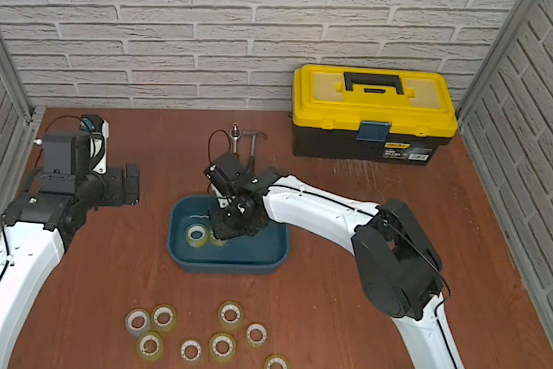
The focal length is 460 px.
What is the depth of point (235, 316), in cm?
87.7
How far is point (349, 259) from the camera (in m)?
0.967
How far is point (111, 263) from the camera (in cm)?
96.4
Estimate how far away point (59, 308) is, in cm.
89.5
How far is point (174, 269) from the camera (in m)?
0.946
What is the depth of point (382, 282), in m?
0.558
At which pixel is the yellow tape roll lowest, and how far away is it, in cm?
(276, 367), 82.8 cm
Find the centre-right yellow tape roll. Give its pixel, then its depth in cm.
(256, 333), 86.3 cm
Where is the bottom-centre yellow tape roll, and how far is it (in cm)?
(223, 346), 84.6 cm
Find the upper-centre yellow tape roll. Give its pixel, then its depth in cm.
(230, 312), 88.5 cm
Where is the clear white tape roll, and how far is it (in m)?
(137, 320), 0.876 m
